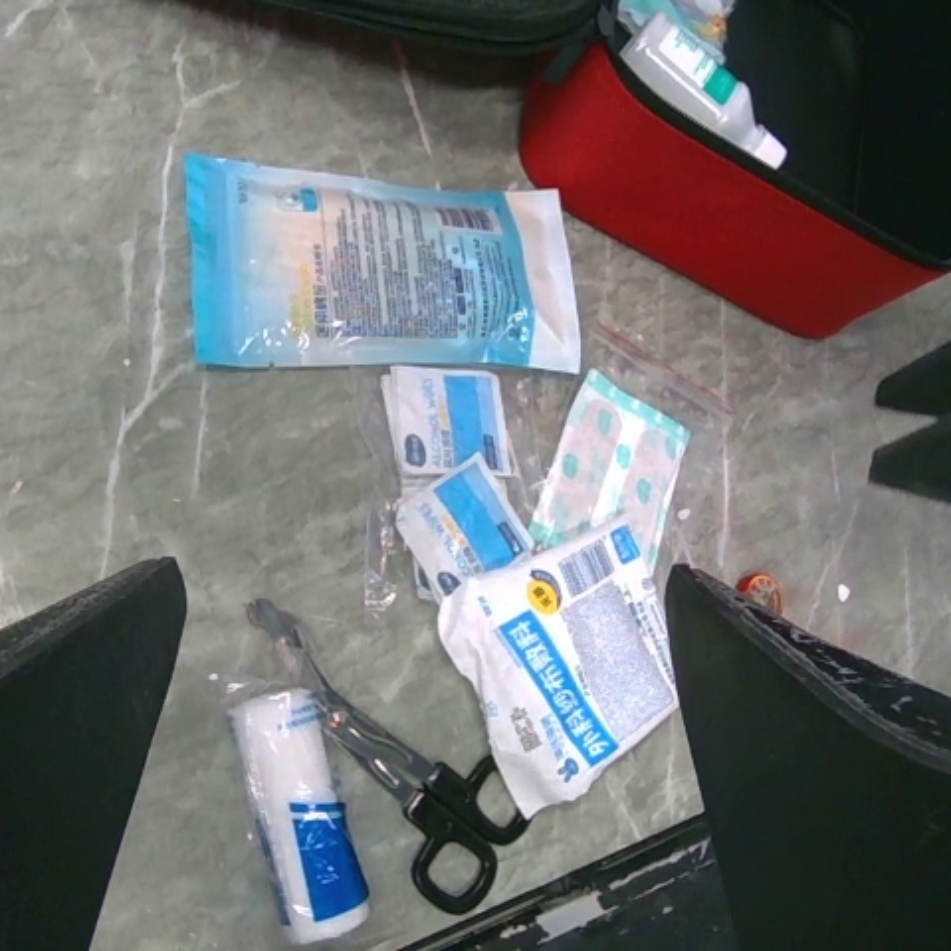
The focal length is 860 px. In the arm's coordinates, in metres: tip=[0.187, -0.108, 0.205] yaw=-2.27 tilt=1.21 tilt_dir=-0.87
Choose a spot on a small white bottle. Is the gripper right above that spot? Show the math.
Small white bottle: pixel (664, 58)
Where the gripper would land: (228, 662)
Gap right in the image ≈ 0.178 m
Gap up in the image ≈ 0.297 m
Image right, in the arm's axes = (cos(yaw), sin(yaw)) = (cos(-2.27), sin(-2.27)) = (-0.644, -0.765)
Image up, in the arm's axes = (-sin(yaw), cos(yaw)) = (0.765, -0.644)
Move = gap right * image right + gap up * image up = 0.178 * (-0.644, -0.765) + 0.297 * (0.765, -0.644) = (0.113, -0.327) m
New position = tip + move = (0.187, -0.108) + (0.113, -0.327) = (0.300, -0.435) m
Distance to move = sqrt(0.113^2 + (-0.327)^2) = 0.346 m
Lined up (within 0.02 m)? 0.346 >= 0.02, so no
